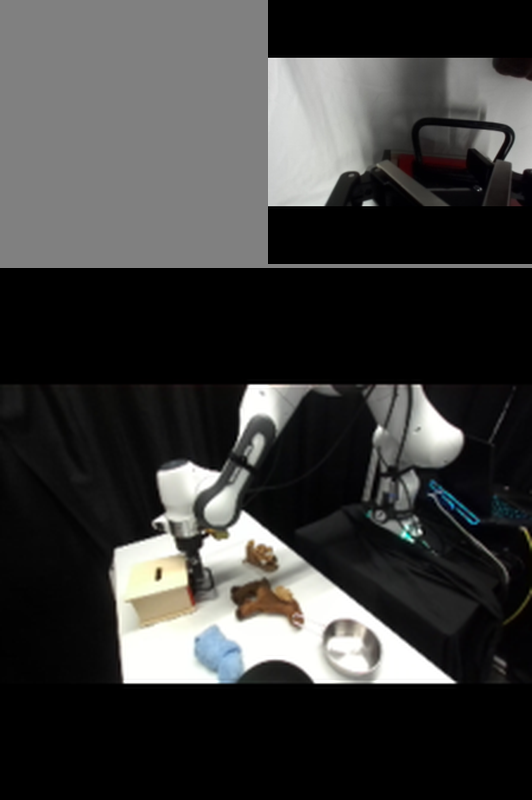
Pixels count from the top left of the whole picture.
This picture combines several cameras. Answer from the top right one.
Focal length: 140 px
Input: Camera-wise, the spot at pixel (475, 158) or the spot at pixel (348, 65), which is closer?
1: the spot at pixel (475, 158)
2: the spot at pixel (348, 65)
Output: 1
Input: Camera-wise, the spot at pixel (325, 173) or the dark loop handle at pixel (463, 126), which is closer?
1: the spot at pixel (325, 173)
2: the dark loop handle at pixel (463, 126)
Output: 2
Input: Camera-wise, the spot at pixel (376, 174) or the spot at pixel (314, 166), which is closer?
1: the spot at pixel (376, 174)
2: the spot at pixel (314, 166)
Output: 1
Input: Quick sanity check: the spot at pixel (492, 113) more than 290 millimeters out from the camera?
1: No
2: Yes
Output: 1
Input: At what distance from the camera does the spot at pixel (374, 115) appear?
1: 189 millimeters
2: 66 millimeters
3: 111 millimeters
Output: 1
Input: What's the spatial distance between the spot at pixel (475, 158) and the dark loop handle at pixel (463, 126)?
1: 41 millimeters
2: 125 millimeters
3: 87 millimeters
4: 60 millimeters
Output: 4
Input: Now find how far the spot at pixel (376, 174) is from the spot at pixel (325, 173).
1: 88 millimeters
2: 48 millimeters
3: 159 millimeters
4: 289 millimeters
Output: 3
